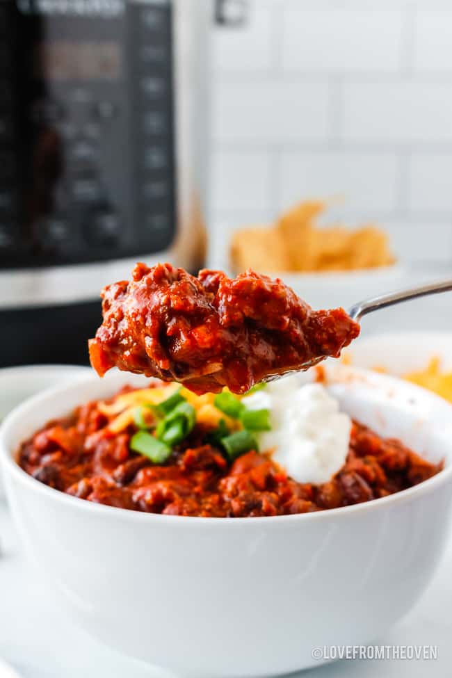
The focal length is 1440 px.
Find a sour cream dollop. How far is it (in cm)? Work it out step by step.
Location: (302, 428)
Endpoints: (272, 382), (333, 474)
Span in the image = √((333 − 272)² + (474 − 382)²) = 110 px
Physical span ≈ 3.2 cm
Depth = focal length × physical span ÷ span in the image = 1440 × 3.2 ÷ 110 = 41.9 cm
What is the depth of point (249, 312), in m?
0.367
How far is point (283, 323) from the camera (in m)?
0.369
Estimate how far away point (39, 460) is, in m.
0.416
